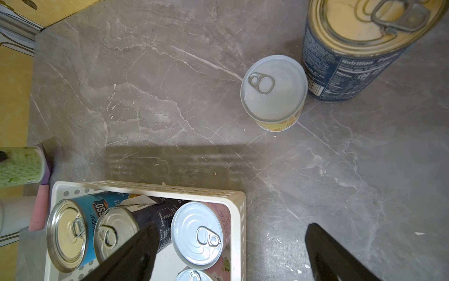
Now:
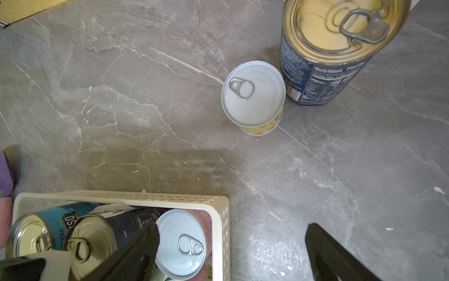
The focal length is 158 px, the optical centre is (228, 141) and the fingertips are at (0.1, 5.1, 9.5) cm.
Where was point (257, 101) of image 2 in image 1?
[277, 96]
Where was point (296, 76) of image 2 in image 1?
[320, 70]
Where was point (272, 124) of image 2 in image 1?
[292, 120]
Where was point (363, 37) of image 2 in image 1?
[398, 25]
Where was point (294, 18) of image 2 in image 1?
[321, 7]
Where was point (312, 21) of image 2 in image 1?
[340, 10]
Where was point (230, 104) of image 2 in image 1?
[249, 99]
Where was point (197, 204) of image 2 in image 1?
[216, 197]
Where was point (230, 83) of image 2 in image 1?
[249, 79]
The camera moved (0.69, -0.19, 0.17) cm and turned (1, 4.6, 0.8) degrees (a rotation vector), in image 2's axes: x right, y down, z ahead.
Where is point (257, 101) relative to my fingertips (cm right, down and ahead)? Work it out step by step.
Same point in image 1: (277, 96)
Lens distortion: small
Without the rotation = (277, 96) rotated by (-1, -4.6, -0.8) degrees = (263, 99)
Disparity in x = 263 - 257 = 6 px, too small to triangulate
Depth by eye ≈ 18.7 cm
Right of the camera ≈ 3.5 cm
Down from the camera ≈ -4.4 cm
From the fingertips = (right, down, depth) - fingertips = (3.5, -4.4, 18.7) - (0.1, 5.1, 9.5) = (3.4, -9.5, 9.2) cm
Would closing now pinch that exact spot? no
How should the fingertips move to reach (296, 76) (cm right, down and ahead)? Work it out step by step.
Same point in image 1: (320, 70)
Lens distortion: small
Without the rotation = (320, 70) rotated by (-1, -4.6, -0.8) degrees = (302, 75)
Disparity in x = 302 - 296 = 6 px, too small to triangulate
Depth by eye ≈ 17.0 cm
Right of the camera ≈ 7.4 cm
Down from the camera ≈ -6.5 cm
From the fingertips = (right, down, depth) - fingertips = (7.4, -6.5, 17.0) - (0.1, 5.1, 9.5) = (7.3, -11.6, 7.5) cm
Would closing now pinch that exact spot? no
